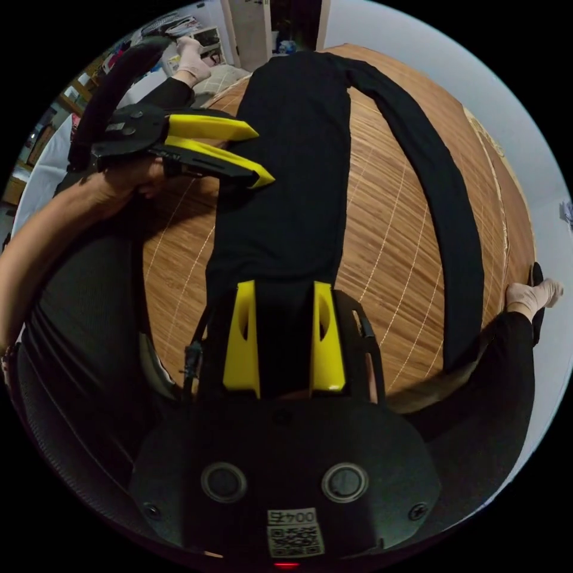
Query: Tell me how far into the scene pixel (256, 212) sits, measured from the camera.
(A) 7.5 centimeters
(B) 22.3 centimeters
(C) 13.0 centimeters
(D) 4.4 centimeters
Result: (B)
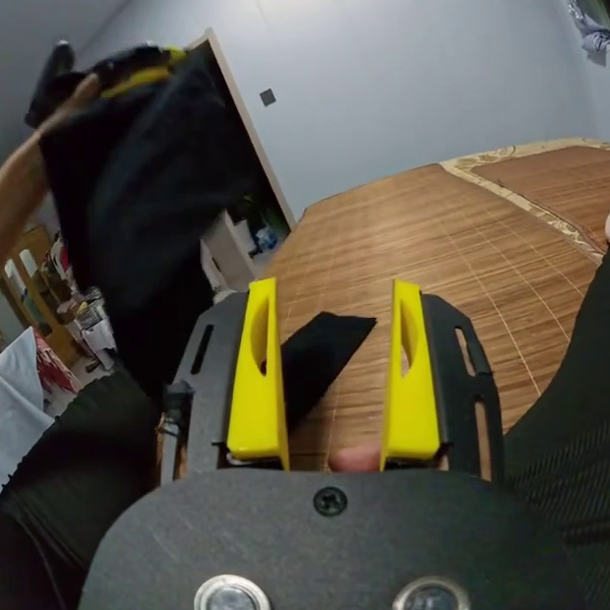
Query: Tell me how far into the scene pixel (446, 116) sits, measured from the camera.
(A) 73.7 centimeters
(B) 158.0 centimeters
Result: (B)
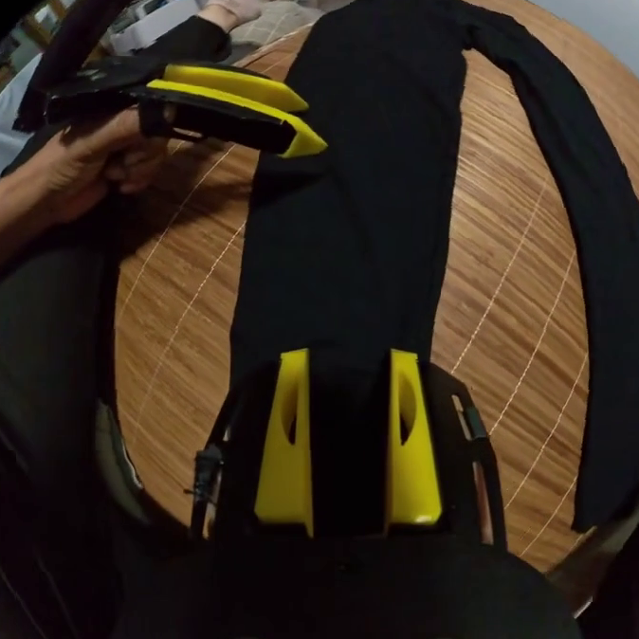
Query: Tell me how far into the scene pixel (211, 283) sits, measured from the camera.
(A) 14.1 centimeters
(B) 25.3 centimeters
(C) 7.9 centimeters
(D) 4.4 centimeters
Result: (B)
